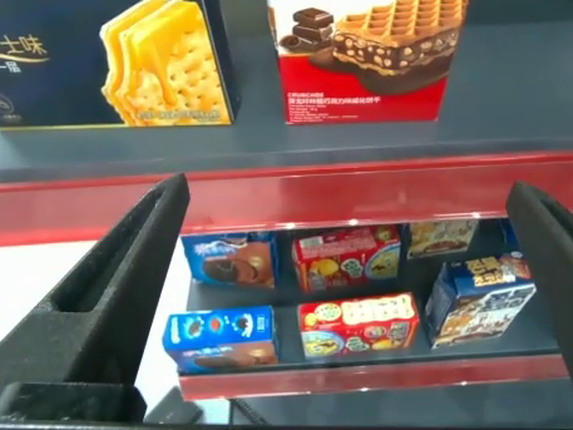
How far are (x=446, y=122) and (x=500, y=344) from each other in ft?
1.38

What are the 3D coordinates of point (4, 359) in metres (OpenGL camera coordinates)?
(-0.046, -0.024, -0.070)

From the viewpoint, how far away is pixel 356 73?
0.23 metres

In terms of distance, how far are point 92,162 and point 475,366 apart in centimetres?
53.2

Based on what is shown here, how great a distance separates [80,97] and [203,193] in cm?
9.7

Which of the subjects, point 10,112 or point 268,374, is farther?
point 268,374

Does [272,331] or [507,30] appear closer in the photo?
[507,30]

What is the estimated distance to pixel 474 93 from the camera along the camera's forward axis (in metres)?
0.27

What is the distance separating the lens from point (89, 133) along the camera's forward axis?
27.8 centimetres

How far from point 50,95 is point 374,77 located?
0.20 meters

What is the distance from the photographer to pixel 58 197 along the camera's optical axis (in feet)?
0.86

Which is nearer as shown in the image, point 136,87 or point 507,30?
point 136,87

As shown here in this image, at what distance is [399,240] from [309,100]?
37.7 centimetres

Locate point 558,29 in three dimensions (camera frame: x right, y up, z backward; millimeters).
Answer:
(219, 149, -313)

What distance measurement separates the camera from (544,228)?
0.314 feet

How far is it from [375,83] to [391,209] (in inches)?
3.00

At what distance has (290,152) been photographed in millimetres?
246

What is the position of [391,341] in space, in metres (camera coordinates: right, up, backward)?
(0.141, -0.168, -0.538)

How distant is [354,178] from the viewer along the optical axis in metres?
0.24

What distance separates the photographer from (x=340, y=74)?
229mm

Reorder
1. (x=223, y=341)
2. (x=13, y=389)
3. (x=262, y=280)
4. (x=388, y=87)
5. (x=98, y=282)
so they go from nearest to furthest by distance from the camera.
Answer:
(x=13, y=389), (x=98, y=282), (x=388, y=87), (x=223, y=341), (x=262, y=280)

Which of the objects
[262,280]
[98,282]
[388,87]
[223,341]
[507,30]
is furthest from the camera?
[262,280]

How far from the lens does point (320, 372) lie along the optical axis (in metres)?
0.55
